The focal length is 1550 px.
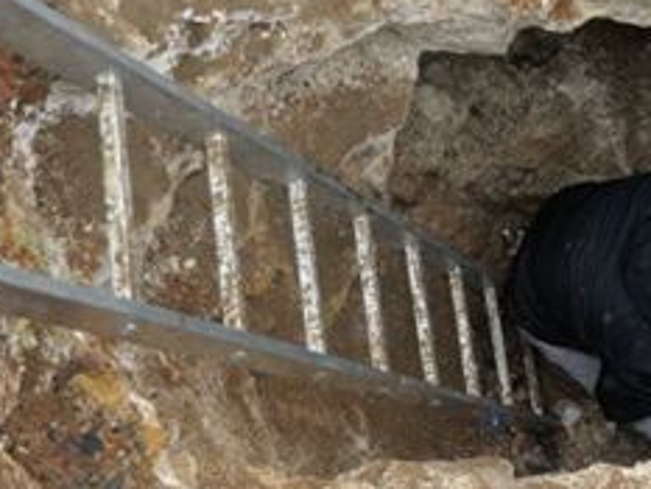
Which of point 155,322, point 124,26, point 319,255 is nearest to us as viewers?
point 155,322

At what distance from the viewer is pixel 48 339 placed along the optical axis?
349 cm

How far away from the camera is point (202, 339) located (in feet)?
11.1

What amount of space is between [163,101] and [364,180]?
1.57 metres

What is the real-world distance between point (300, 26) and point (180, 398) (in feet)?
3.92

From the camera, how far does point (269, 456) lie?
4.01 m

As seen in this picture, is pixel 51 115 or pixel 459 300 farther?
pixel 459 300

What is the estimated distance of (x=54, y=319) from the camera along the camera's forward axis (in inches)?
123

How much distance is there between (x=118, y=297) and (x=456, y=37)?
1.98m

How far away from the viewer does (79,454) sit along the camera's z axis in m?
3.47

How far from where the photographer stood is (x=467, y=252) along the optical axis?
5.83m

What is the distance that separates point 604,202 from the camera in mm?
5106

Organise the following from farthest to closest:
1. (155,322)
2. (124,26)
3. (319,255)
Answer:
(319,255), (124,26), (155,322)

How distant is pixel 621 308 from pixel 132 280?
80.6 inches

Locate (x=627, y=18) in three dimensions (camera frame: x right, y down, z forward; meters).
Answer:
(0.93, -0.70, 4.69)

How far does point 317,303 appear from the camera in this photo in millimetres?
3984

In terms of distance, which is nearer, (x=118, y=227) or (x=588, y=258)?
(x=118, y=227)

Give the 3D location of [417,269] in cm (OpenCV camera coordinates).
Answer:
(29, 8, 493)

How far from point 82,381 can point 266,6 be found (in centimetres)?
122

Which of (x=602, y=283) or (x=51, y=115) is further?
(x=602, y=283)

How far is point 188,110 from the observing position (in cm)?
355

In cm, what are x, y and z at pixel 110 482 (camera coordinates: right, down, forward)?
(-46, 52, 346)

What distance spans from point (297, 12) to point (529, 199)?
1.93 meters
